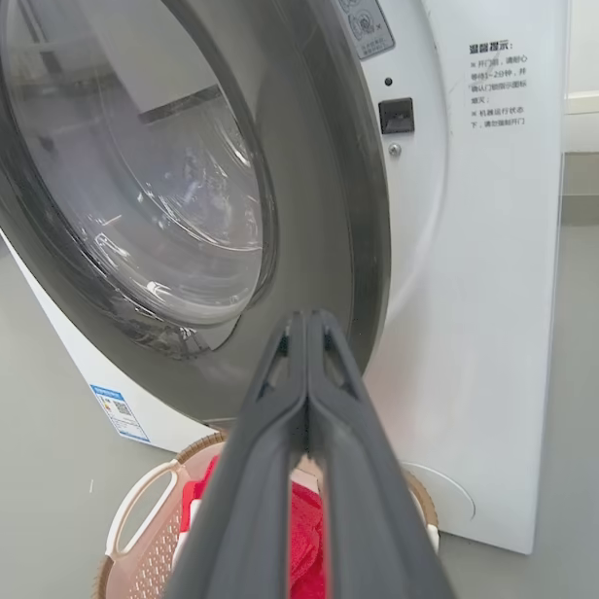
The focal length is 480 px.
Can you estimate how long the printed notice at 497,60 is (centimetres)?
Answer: around 4.5 centimetres
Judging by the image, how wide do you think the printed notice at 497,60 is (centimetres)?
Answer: around 2.9 centimetres
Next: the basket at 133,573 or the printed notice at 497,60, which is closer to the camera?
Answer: the printed notice
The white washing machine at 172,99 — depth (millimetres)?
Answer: around 404 millimetres
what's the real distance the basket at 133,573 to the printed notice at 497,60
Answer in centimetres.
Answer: around 51.1 centimetres
